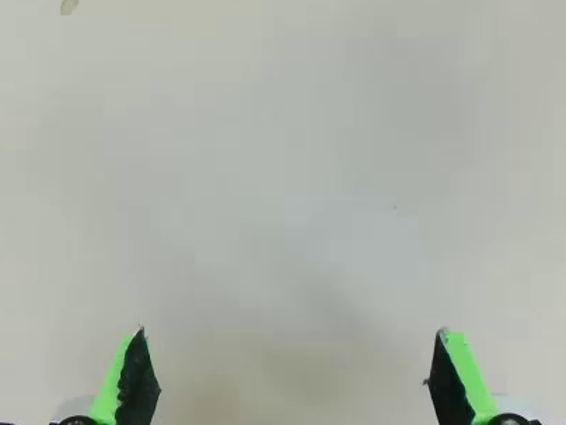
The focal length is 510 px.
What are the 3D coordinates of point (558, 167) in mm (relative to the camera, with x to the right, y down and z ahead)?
(172, -27, 285)

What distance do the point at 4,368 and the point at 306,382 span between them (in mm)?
156

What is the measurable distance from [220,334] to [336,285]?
0.208ft

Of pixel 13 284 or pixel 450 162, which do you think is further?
pixel 450 162

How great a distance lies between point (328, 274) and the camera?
256mm

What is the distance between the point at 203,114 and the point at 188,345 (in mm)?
118

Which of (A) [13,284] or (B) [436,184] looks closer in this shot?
(A) [13,284]

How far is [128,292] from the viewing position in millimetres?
242

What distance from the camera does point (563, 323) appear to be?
271 millimetres

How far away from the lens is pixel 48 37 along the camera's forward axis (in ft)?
0.832

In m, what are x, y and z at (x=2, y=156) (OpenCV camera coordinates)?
(-0.150, -0.029, 0.242)

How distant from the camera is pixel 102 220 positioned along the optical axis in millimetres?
245

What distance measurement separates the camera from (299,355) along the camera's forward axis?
24.9cm

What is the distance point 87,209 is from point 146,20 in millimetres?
109

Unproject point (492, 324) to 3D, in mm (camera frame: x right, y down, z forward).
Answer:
(117, 64, 265)

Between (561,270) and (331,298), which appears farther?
(561,270)

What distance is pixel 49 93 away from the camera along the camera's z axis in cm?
25.0

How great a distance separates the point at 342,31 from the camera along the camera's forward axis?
0.907 ft

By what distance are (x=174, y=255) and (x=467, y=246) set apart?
0.157 meters

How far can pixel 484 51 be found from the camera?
289 mm

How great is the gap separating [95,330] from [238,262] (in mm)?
80
